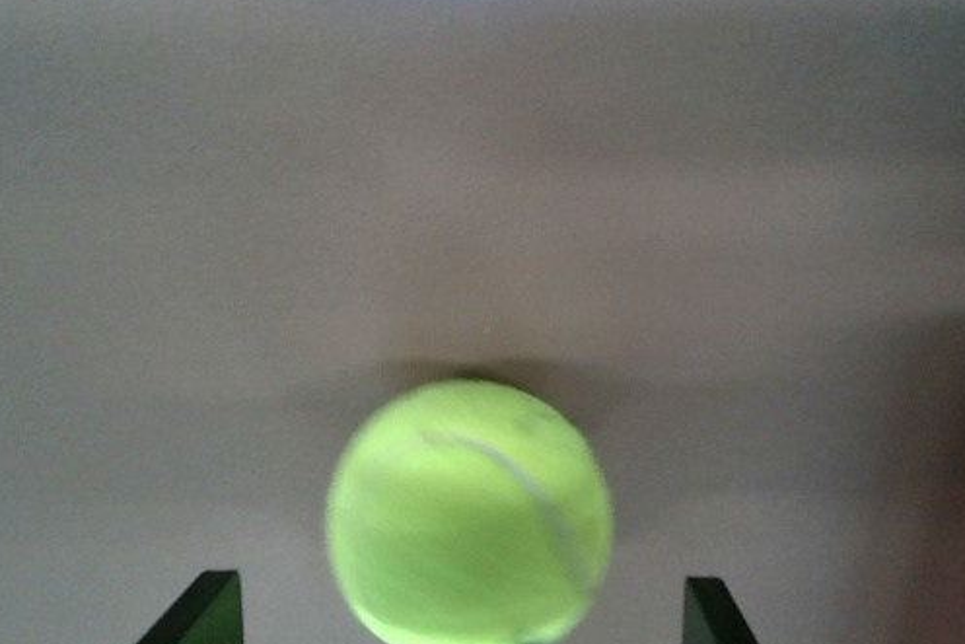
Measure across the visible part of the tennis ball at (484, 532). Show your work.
Actual size ≈ 7.0 cm
Edges: (339, 460), (596, 589)
Apparent size = sqrt((596 - 339)^2 + (589 - 460)^2) = 288 px
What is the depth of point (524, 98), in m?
0.164
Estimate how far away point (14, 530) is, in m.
0.232
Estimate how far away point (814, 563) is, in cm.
23.0
